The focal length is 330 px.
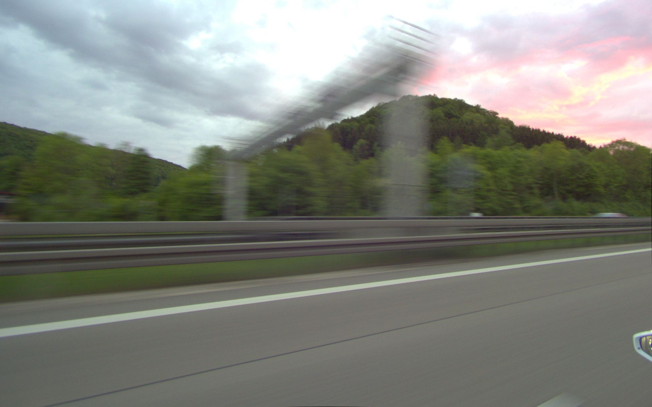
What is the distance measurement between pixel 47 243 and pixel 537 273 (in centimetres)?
1118

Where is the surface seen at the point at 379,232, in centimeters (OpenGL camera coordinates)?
(140, -71, -930)

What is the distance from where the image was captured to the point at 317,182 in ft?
140

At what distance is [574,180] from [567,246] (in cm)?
8055

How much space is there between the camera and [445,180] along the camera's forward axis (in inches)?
2490

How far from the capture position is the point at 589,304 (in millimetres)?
5318

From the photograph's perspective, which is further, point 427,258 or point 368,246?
point 427,258

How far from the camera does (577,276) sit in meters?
7.44

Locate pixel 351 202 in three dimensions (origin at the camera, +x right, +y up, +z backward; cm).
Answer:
(508, 68, -7207)

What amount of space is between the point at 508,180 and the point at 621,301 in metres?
66.2

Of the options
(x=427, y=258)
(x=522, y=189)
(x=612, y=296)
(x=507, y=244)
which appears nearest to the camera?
(x=612, y=296)

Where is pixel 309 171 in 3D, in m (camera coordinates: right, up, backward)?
(-2.37, 4.26, -42.33)

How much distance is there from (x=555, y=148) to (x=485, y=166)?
25.8 m

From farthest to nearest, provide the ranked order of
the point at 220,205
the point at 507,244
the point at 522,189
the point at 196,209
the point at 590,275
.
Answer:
the point at 522,189 → the point at 220,205 → the point at 196,209 → the point at 507,244 → the point at 590,275

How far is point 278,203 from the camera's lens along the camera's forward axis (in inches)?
1620

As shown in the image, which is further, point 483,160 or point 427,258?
point 483,160

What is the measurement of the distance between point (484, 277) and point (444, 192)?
180 ft

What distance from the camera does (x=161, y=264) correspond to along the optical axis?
567 centimetres

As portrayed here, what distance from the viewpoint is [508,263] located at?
9141 mm

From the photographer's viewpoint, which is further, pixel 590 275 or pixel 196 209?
pixel 196 209

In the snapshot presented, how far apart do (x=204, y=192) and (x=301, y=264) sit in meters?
35.8

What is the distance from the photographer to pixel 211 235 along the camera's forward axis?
30.5 ft

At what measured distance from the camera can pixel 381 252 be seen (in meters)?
8.94
